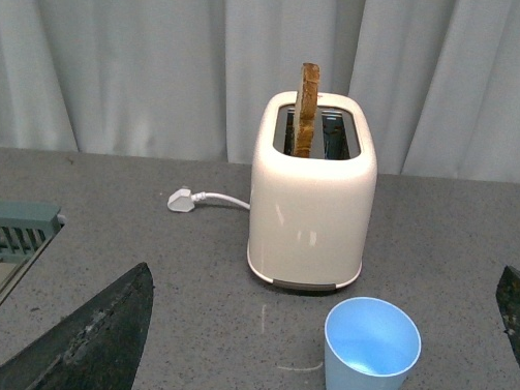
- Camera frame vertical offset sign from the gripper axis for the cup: down
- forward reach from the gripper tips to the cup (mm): 190
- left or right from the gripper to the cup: right
